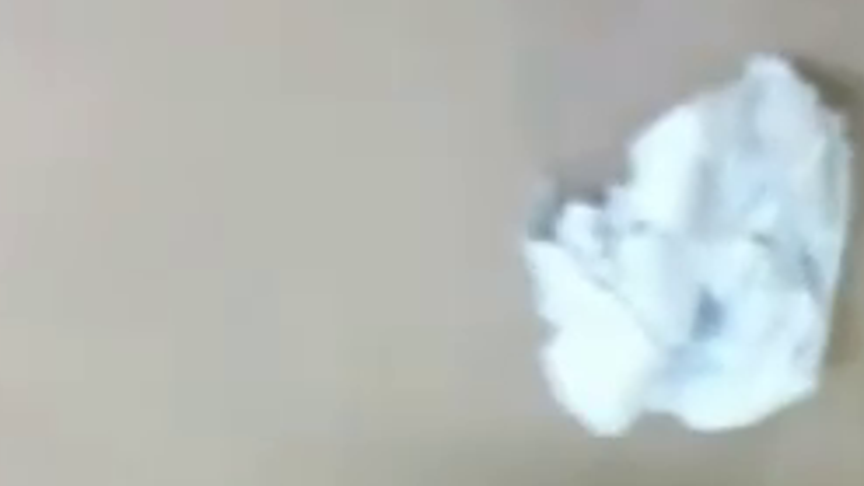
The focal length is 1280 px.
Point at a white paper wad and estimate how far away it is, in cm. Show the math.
Location: (701, 256)
Endpoints: (522, 250), (851, 239)
Span in pixels = sqrt((851 - 522)**2 + (250 - 239)**2) = 329 px
True span ~ 5.4 cm
Distance = focal length * true span / span in pixels = 1280 * 5.4 / 329 = 21.0 cm
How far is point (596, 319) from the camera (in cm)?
20.6
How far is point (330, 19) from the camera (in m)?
0.23
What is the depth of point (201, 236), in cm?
24.4
